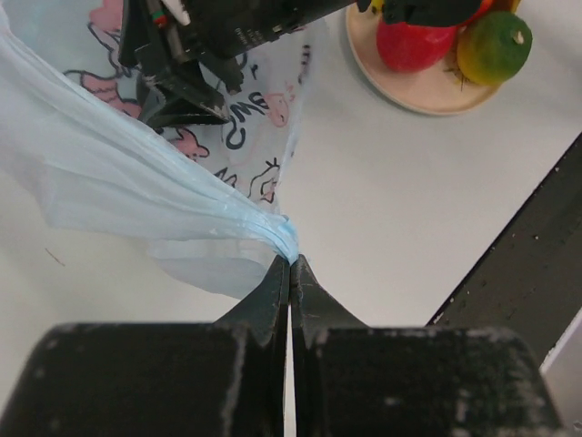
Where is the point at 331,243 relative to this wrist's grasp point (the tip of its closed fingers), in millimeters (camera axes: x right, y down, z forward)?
(37, 12, 227)

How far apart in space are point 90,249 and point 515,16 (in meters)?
0.50

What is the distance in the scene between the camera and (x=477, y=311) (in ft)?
1.25

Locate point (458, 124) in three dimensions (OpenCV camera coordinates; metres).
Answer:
(0.188, -0.106, 0.421)

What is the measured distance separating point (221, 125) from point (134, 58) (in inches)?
4.16

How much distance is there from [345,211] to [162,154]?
0.833 feet

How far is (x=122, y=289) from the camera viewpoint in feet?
1.11

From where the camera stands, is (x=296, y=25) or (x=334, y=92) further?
(x=334, y=92)

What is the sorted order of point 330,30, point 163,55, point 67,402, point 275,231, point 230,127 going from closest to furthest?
point 67,402 → point 275,231 → point 163,55 → point 230,127 → point 330,30

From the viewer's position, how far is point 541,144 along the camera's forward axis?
43.2 cm

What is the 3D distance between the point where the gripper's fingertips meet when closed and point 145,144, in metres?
0.08

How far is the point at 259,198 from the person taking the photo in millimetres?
376

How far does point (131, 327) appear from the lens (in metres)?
0.04

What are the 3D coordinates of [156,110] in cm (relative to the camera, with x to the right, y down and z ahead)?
(-11.4, -8.4, 28.8)

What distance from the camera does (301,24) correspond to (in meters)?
0.24

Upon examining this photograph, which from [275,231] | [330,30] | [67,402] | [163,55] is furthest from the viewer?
[330,30]

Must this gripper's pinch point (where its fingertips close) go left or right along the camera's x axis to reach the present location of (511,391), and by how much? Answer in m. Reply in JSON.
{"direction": "right", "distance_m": 0.021}

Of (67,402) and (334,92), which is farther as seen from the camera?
(334,92)

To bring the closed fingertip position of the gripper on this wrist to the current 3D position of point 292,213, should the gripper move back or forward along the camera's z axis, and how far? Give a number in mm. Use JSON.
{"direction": "forward", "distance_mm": 227}

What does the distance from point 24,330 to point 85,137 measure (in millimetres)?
259

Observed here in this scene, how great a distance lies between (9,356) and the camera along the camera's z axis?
316 millimetres

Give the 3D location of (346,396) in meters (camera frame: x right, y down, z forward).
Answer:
(0.004, 0.016, 0.032)

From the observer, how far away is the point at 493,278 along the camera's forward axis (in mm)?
392

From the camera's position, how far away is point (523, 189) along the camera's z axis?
1.370ft

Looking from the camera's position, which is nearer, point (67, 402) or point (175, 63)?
point (67, 402)

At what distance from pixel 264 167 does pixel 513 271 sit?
11.71 inches

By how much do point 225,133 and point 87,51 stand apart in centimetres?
16.5
